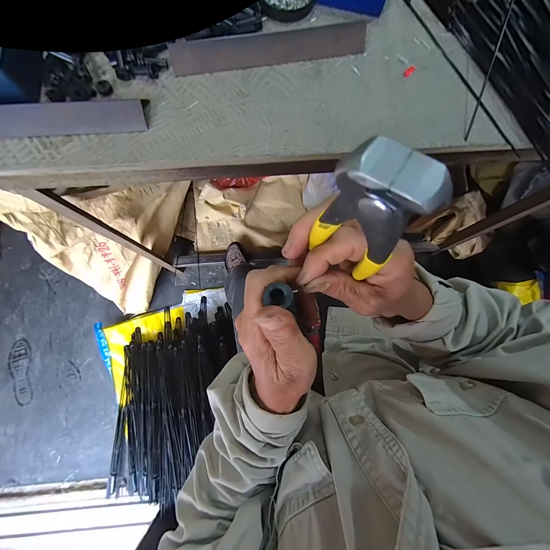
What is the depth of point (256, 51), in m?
0.356
